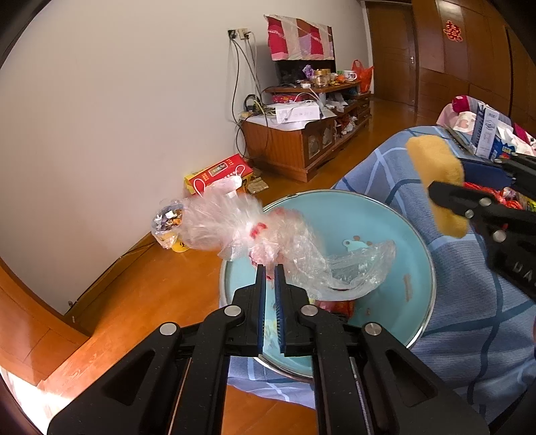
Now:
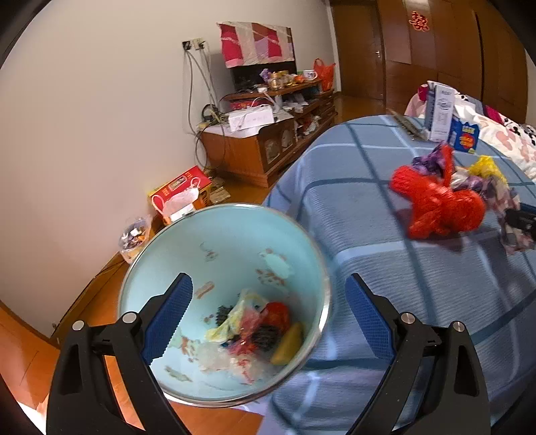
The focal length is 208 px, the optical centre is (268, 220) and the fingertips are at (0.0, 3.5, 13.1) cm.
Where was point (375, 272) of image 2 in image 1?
[463, 254]
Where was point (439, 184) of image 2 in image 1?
[498, 195]
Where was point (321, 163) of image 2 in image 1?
[403, 164]
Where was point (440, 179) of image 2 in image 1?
[497, 191]
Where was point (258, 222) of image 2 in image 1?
[354, 209]
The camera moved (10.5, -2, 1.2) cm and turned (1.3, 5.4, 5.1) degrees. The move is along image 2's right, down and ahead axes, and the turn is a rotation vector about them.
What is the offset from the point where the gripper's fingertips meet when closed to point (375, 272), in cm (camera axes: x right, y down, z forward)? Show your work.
Same point in image 1: (463, 254)
Lens distortion: too large to triangulate
Depth: about 14.7 cm
Right of the camera: about 8.6 cm
Down from the camera: about 4.2 cm
From the fingertips = (right, down, depth) - fingertips = (8.6, 4.2, 14.7) - (0.0, 3.5, 13.1) = (8.6, 0.7, 1.6) cm
Would the fingertips close on that exact spot? no
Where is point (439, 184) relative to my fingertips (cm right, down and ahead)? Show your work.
Same point in image 1: (498, 195)
Lens distortion: too large to triangulate
Depth: about 14.7 cm
Right of the camera: about 16.5 cm
Down from the camera: about -3.5 cm
From the fingertips = (right, down, depth) - fingertips = (16.5, -3.5, 14.7) - (0.0, 3.5, 13.1) = (16.5, -7.0, 1.6) cm
Would the fingertips close on that exact spot? no
